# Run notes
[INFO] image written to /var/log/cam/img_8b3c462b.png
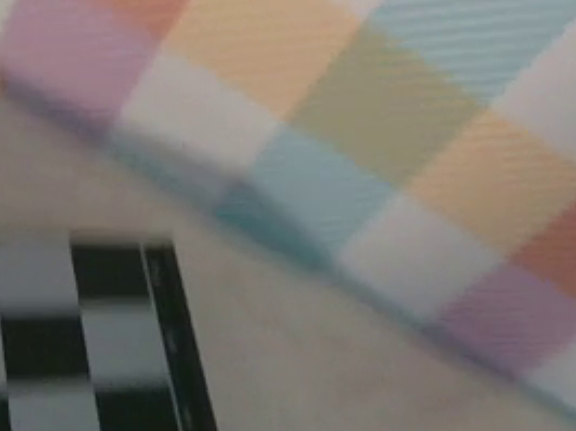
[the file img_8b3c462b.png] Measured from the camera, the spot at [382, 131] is 515 mm away.
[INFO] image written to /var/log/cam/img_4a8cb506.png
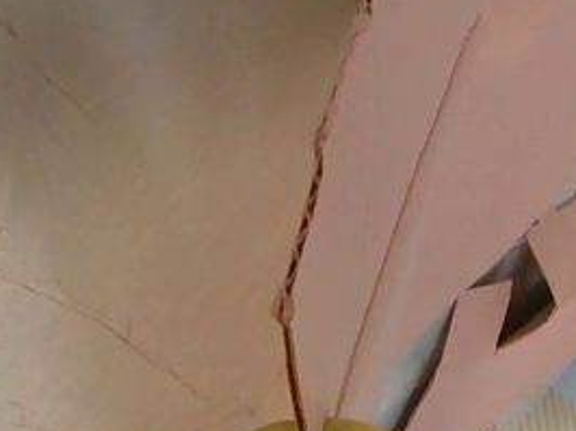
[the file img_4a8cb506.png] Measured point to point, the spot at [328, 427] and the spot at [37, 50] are 79 mm apart.
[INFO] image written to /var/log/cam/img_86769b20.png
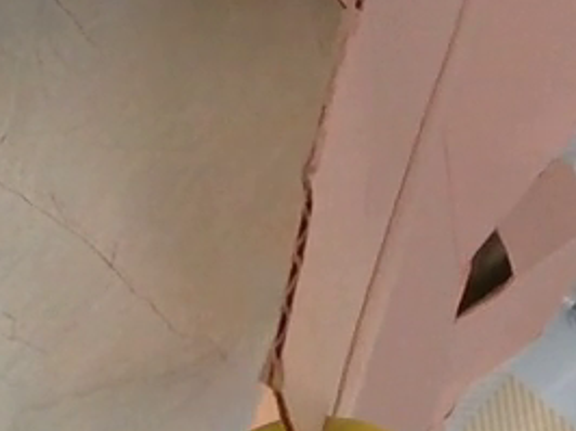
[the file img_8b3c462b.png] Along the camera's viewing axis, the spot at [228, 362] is 503 mm out.
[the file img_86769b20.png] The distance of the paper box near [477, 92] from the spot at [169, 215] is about 144 mm.
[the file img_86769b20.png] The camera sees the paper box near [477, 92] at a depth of 316 mm.
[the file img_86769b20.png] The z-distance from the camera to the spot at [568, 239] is 462 mm.
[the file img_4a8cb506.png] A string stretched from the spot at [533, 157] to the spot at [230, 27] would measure 221 mm.
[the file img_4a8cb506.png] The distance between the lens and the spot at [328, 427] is 89 mm.
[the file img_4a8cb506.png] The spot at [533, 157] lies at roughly 354 mm from the camera.
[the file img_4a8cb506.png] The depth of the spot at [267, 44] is 177 mm.
